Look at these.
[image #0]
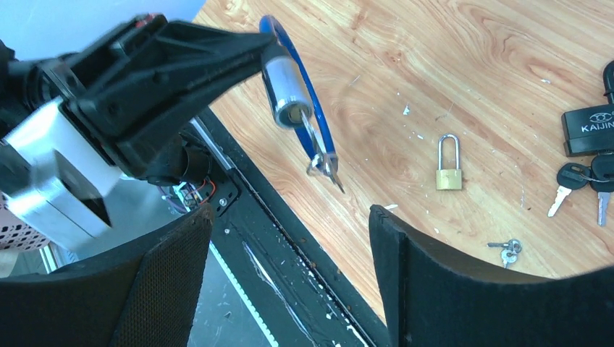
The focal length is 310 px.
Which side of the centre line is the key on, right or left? Right
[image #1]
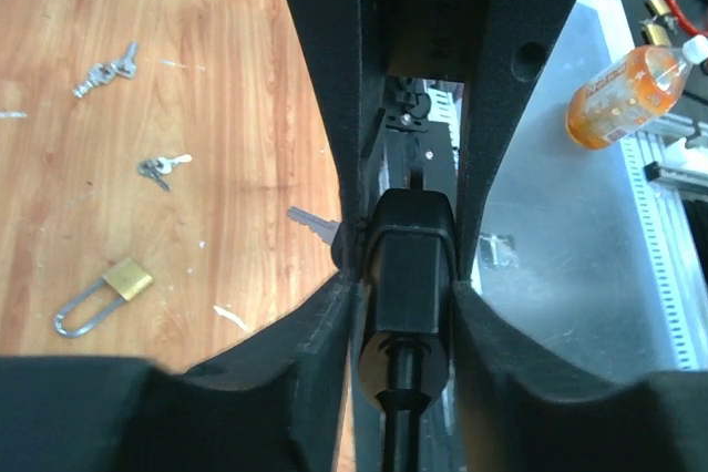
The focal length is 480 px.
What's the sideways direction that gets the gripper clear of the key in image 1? Right
